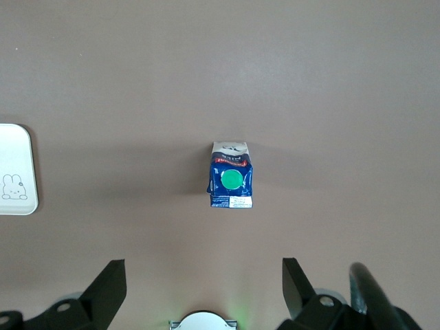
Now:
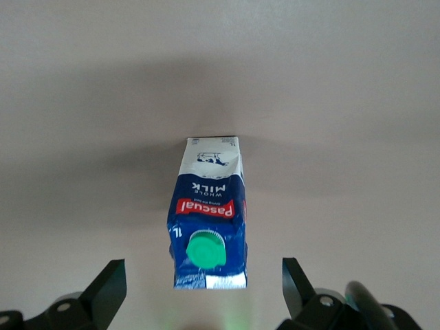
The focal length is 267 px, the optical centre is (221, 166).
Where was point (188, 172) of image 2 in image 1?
[218, 151]
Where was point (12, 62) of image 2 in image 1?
[113, 89]
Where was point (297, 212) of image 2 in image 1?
[285, 200]
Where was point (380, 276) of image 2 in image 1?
[349, 260]
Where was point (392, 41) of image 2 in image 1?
[338, 89]
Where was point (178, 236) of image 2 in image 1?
[216, 172]
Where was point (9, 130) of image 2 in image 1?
[99, 131]
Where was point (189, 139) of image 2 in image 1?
[214, 141]
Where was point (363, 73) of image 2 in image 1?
[322, 107]
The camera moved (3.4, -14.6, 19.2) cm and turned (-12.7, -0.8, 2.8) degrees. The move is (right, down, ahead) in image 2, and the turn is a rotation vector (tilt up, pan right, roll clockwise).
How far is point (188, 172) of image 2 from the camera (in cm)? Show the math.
Same point in image 1: (218, 151)
Lens distortion: small
Without the rotation = (218, 151) rotated by (12.7, 0.8, -2.8) degrees = (219, 90)
Shift in y = 90 - 172 = -82 px
Pixels from centre = 90 - 166 = -76 px
Depth = (focal length * move down - pixels from centre * move ahead) / shift = (267 * (-14.6) - (-76) * 19.2) / (-82) = (-3898.2 - (-1459.2)) / (-82) = -2439 / (-82) = 29.7 cm
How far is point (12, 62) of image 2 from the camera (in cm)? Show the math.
Same point in image 1: (113, 89)
Lens distortion: small
Without the rotation = (113, 89) rotated by (12.7, 0.8, -2.8) degrees = (102, 26)
Shift in x = 102 - 12 = 90 px
Pixels from centre = 102 - 221 = -119 px
Depth = (focal length * move right - pixels from centre * move ahead) / shift = (267 * 3.4 - (-119) * 19.2) / 90 = (907.8 - (-2284.8)) / 90 = 3192.6 / 90 = 35.5 cm
